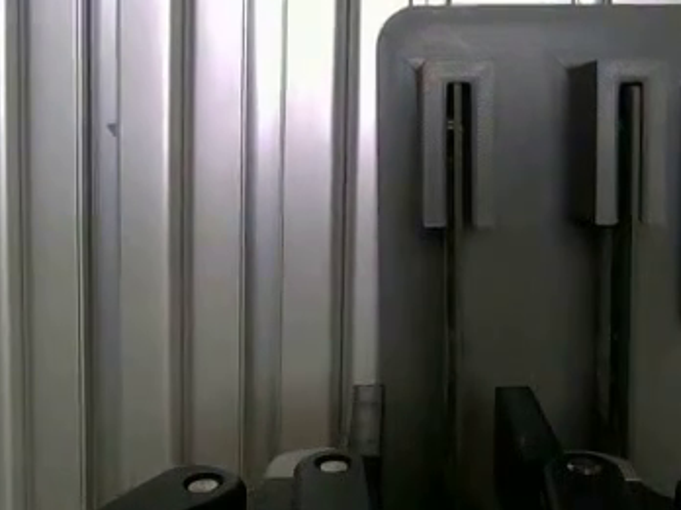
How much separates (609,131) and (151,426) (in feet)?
0.431

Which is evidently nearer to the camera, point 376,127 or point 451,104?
point 451,104

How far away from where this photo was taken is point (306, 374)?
0.196 metres

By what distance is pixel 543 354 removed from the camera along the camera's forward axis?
186 millimetres

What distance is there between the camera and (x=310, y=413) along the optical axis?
0.197 metres

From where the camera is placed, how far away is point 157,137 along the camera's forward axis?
0.189m

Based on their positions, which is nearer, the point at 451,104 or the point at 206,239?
the point at 451,104

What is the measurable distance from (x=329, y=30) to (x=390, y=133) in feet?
0.098

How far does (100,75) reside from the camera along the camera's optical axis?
188 mm

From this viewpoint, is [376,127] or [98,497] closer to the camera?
[376,127]

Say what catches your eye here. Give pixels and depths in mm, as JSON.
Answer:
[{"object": "ram", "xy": [454, 301], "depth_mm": 180}, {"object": "grey holder", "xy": [541, 106], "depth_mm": 176}]

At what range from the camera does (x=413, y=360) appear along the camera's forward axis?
18.7cm

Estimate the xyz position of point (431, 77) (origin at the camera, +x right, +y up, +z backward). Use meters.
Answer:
(0.019, 0.036, -0.154)

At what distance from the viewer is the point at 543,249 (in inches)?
7.15

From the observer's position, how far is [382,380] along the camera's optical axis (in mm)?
189

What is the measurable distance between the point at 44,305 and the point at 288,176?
6.9 cm

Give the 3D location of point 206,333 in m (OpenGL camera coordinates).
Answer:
(-0.033, -0.019, -0.196)
